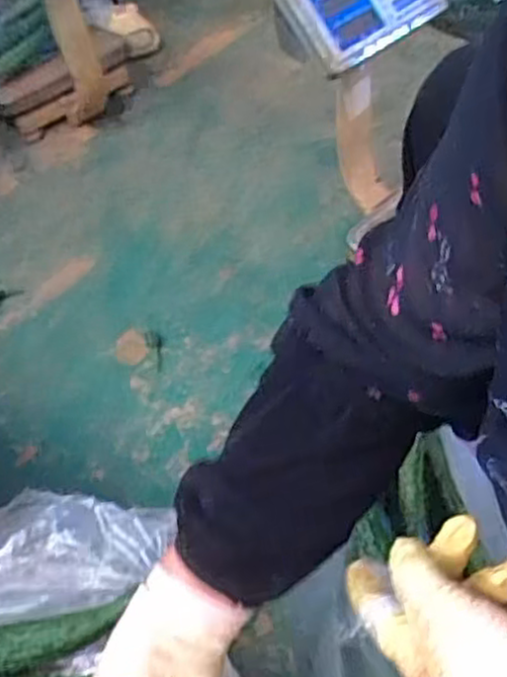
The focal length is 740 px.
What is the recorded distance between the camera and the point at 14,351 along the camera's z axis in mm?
1124

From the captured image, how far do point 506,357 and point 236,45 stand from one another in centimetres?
158.1

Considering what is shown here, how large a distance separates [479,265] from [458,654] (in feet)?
0.525

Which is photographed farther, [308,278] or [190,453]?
[308,278]

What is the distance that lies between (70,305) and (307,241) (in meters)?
0.411

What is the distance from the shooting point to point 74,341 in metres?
1.123

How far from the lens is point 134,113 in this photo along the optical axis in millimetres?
1581

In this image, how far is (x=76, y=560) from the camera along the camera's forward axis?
0.644 meters

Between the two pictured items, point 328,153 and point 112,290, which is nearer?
point 112,290

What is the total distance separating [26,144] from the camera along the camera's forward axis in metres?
1.537

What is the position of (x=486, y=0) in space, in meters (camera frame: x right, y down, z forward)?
(0.481, -0.693, 1.543)

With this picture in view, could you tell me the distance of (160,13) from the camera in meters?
2.015

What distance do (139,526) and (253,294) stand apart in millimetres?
585

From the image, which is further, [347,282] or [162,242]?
[162,242]

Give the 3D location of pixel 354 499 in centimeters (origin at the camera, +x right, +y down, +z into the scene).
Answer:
(5.9, 9.5, 42.8)

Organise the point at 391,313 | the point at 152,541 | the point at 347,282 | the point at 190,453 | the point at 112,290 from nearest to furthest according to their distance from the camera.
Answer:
1. the point at 391,313
2. the point at 347,282
3. the point at 152,541
4. the point at 190,453
5. the point at 112,290

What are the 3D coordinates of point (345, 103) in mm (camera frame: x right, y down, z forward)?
(133, -337, 1086)

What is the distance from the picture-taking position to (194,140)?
58.89 inches

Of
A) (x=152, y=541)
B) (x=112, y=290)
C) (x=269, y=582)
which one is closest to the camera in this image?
(x=269, y=582)

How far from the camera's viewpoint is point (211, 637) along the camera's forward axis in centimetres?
44.4

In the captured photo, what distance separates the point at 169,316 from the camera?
113.2 cm

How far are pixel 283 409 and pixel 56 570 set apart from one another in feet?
1.072

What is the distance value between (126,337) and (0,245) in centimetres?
33.0
